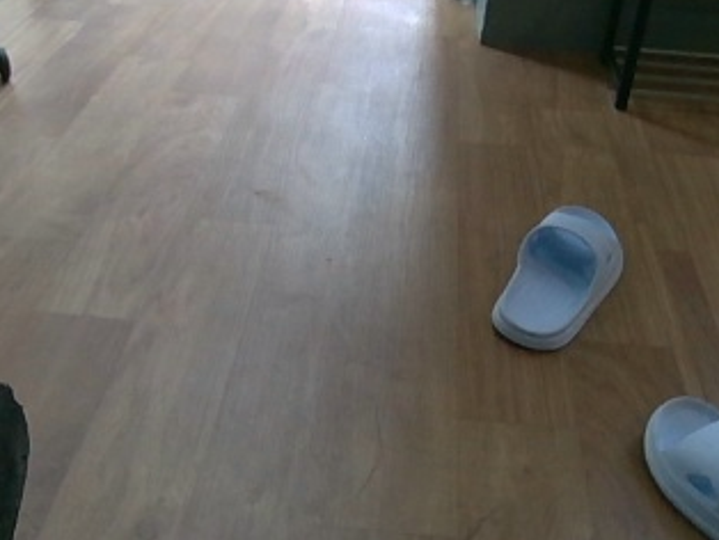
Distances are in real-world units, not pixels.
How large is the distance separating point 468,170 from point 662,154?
274 mm

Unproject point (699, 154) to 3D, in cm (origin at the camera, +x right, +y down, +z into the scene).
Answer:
(45.7, -15.7, 125.2)

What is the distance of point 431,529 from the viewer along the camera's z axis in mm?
716

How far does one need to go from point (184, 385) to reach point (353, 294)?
0.216m

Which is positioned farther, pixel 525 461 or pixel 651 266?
pixel 651 266

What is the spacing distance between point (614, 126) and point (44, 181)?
790 millimetres

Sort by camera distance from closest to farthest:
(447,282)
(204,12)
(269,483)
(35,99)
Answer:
1. (269,483)
2. (447,282)
3. (35,99)
4. (204,12)

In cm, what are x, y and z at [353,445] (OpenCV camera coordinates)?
(-0.6, 14.7, 78.4)

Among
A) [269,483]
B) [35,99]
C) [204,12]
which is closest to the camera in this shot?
[269,483]

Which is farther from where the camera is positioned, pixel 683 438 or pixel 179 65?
pixel 179 65

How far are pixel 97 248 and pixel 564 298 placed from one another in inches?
19.90

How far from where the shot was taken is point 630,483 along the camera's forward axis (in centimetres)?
76.4

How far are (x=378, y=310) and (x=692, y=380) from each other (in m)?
0.304

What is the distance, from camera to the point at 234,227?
1.059 metres

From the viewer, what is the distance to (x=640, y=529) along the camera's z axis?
2.387 feet

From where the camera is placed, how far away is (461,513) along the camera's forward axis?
0.730 m

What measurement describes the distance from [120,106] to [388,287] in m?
0.572

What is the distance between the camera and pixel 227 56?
4.897 ft

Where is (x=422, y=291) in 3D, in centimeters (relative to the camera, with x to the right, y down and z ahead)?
(6.5, 2.2, 96.8)

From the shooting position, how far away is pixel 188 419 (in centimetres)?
79.8

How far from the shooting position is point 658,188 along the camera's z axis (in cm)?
117.0

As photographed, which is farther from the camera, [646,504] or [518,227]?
[518,227]

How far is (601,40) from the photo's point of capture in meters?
1.527
